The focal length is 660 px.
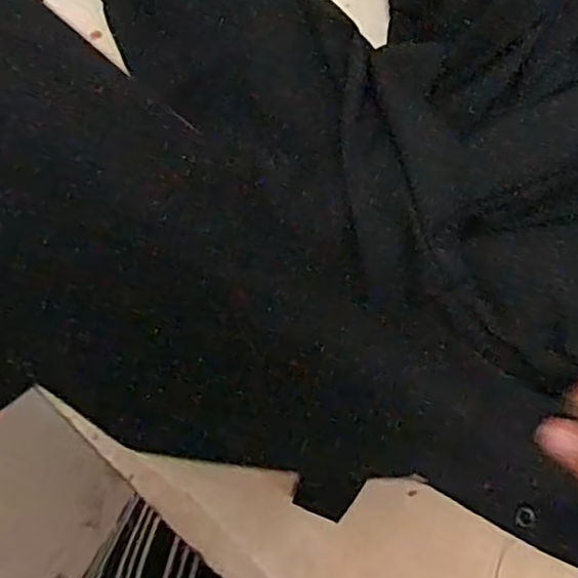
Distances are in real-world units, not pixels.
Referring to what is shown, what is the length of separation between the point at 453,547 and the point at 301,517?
8.9 cm

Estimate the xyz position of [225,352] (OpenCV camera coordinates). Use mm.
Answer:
(-36, 34, 414)

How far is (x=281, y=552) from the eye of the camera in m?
0.401

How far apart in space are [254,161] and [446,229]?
0.127m

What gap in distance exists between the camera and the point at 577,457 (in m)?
0.309

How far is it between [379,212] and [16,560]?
1.091 metres

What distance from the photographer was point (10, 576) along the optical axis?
1233 mm

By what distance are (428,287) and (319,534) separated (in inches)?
6.08

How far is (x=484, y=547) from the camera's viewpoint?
0.397 m

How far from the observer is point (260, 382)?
411 millimetres

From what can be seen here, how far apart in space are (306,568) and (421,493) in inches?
3.01

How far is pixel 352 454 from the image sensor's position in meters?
0.408

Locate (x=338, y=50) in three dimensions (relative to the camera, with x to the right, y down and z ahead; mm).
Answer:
(35, -163, 422)

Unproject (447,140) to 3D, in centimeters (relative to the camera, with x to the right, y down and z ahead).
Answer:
(10.2, -9.5, 39.8)

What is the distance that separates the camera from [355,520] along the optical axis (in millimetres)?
405

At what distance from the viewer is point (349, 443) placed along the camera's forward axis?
1.340ft

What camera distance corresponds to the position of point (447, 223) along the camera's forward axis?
1.312ft
